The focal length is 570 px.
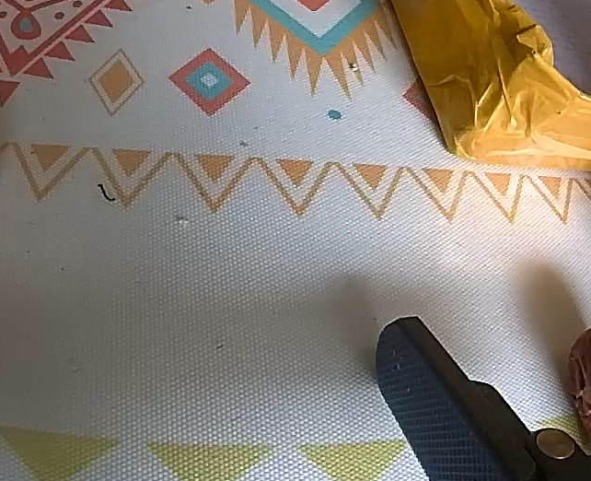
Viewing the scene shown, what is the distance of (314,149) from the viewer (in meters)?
0.145

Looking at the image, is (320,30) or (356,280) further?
(320,30)

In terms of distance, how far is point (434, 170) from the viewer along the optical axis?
0.151 meters

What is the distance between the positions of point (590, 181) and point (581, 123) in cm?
4.3

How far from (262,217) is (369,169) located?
0.033 metres

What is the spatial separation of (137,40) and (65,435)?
0.110 m

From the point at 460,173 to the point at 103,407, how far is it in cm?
10.9

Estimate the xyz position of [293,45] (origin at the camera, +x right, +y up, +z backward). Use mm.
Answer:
(1, 57, -163)

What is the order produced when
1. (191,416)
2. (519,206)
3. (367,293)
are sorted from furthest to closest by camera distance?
(519,206) > (367,293) > (191,416)

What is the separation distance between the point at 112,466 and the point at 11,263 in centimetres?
4.9

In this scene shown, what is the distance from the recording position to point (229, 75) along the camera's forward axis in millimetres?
151

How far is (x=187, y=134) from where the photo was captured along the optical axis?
0.454 feet

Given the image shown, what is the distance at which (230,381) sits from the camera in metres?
0.112

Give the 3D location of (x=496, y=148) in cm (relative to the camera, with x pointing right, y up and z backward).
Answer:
(5.5, 2.2, -14.5)

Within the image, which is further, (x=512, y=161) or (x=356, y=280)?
(x=512, y=161)

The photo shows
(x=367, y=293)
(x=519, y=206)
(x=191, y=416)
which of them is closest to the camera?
(x=191, y=416)

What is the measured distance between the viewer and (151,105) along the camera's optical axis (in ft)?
0.460

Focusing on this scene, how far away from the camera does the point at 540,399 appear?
0.126m

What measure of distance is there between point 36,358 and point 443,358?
0.078 meters

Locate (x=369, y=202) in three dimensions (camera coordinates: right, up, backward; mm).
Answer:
(19, 9, -141)

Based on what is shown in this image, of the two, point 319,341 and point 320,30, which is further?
point 320,30

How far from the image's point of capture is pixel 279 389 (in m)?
0.114

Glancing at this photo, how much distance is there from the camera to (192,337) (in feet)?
0.376
